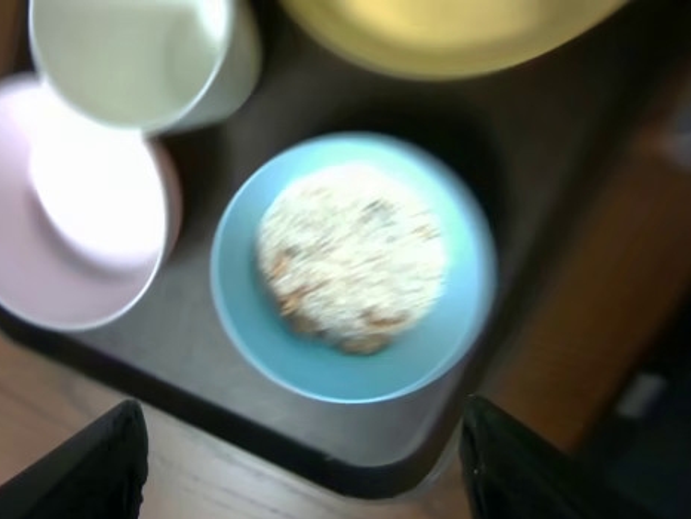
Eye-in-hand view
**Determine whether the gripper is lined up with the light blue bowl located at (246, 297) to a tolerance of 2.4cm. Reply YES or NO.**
NO

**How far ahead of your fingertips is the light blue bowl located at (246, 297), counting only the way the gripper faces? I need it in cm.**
14.1cm

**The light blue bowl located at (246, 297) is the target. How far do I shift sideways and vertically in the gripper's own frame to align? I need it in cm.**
left by 2.4cm, down by 4.4cm

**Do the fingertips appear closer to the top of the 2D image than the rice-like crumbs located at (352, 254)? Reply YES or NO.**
NO

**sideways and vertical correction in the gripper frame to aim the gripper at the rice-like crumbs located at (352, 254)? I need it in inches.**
right by 1.2in, down by 1.1in

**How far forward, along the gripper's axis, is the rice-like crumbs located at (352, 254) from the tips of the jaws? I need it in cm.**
15.7cm

